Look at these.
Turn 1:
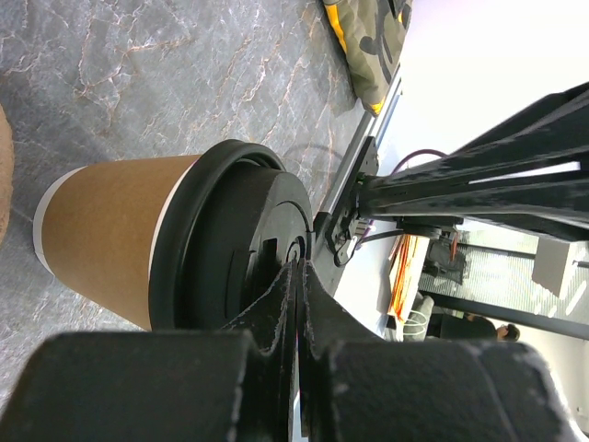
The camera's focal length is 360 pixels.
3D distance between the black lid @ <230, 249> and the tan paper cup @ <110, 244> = 45 millimeters
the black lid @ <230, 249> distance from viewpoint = 106 millimeters
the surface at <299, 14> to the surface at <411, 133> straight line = 525 millimeters
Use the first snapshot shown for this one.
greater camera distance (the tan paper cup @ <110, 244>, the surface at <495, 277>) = the surface at <495, 277>
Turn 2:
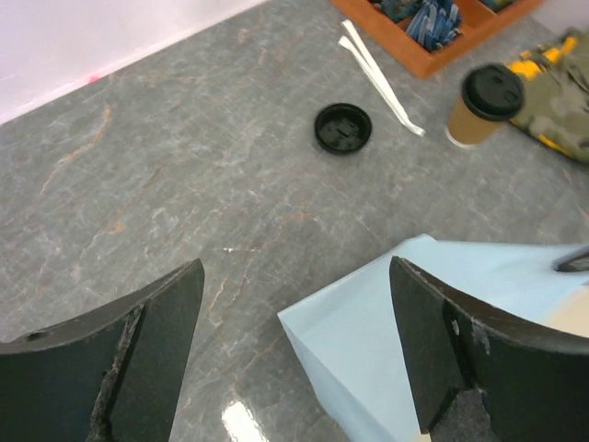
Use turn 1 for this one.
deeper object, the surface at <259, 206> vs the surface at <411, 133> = the surface at <411, 133>
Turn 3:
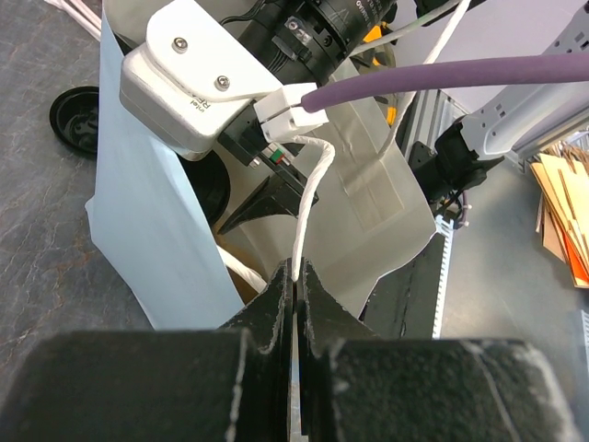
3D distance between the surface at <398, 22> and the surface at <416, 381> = 834 millimeters
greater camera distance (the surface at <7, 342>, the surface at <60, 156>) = the surface at <60, 156>
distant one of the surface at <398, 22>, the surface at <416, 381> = the surface at <398, 22>
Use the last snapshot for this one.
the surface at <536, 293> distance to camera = 662 millimeters
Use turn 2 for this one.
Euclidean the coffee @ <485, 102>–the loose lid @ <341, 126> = 204 millimeters
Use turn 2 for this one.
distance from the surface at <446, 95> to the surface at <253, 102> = 329 millimeters
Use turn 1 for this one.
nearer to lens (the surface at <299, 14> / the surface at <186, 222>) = the surface at <186, 222>
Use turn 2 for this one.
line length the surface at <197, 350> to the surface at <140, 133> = 344 millimeters
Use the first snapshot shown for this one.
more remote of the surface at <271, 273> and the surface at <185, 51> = the surface at <185, 51>
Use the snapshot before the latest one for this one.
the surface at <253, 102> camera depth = 593 millimeters
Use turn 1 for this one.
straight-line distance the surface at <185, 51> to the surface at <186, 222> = 160 millimeters
